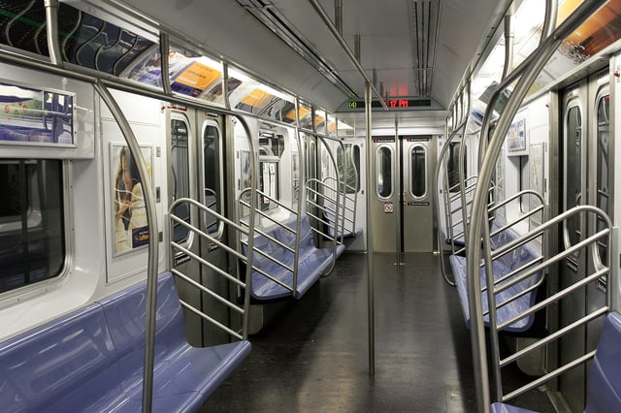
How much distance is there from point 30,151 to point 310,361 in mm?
2987

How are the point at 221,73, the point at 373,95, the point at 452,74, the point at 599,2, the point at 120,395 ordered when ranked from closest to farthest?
the point at 599,2 → the point at 120,395 → the point at 221,73 → the point at 452,74 → the point at 373,95

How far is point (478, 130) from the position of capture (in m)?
8.45

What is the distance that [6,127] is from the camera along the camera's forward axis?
243 centimetres

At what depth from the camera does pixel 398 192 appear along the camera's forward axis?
10.2m

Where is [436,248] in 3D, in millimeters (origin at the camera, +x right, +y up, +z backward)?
(2320, -779, -10242)

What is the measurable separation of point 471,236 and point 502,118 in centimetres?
36

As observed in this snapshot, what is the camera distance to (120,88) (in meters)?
2.21

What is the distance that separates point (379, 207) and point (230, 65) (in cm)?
673

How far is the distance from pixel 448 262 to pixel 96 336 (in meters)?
7.54

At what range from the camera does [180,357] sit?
3475 mm

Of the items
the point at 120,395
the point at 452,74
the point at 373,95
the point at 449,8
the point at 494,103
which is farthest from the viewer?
the point at 373,95

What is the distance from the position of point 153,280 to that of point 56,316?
39.5 inches

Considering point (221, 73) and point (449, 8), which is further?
point (221, 73)

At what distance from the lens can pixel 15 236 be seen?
273 centimetres

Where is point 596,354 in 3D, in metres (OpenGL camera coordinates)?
(1.30, -0.67, -2.52)

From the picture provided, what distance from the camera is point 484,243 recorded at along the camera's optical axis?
7.54ft

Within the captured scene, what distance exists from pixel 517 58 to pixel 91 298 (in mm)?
3519

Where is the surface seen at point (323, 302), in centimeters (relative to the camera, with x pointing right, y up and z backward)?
(16, -118, -677)

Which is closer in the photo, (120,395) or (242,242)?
(120,395)

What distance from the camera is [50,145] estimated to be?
2.70 metres

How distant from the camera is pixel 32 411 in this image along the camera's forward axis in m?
2.36

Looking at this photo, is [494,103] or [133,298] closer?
[494,103]
